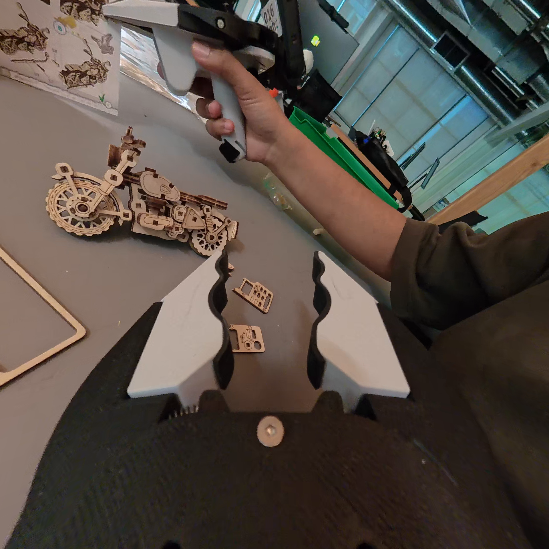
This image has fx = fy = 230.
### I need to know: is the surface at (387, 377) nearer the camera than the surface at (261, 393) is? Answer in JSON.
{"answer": true}

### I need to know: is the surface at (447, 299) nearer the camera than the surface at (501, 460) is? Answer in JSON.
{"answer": false}

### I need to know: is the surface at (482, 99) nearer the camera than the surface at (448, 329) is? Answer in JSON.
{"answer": false}

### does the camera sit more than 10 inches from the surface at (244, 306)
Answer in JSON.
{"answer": false}

